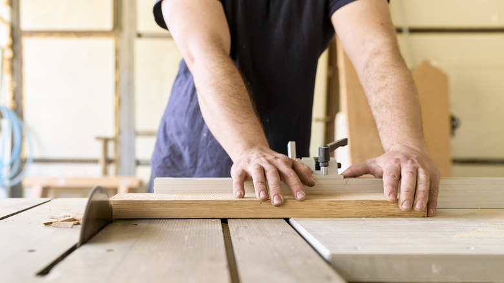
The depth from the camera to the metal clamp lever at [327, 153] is 95.3 centimetres.
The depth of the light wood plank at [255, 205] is 84.8 centimetres.
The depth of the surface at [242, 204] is 84.8 centimetres.
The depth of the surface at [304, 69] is 131.0 centimetres.
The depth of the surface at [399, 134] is 103.2 centimetres.
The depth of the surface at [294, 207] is 84.7 centimetres.
